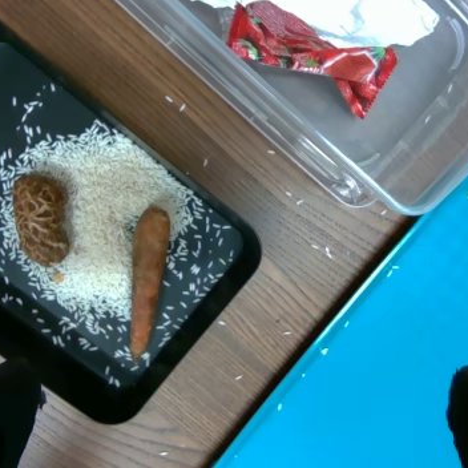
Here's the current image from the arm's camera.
remaining end effector advance to the rice at (x=115, y=181) ... 24.5 cm
fingertip-to-rice at (x=115, y=181) lateral offset ... 10.0 cm left
the brown food chunk at (x=37, y=190) lateral side vs the fingertips ... left
the brown food chunk at (x=37, y=190) forward separation from the jaw tips along the gripper's axis ... 21.8 cm
